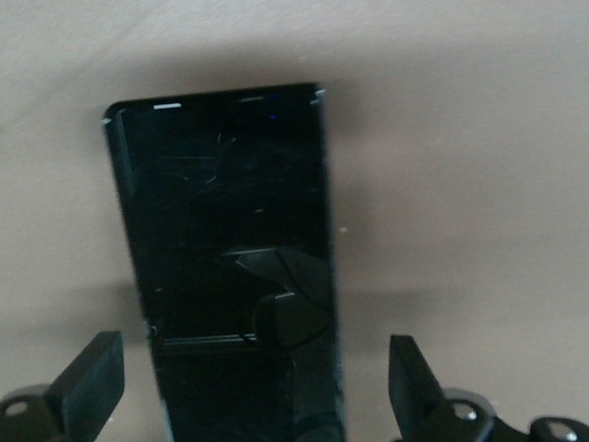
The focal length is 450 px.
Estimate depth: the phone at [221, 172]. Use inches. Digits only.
5.5

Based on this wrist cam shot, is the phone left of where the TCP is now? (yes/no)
Yes

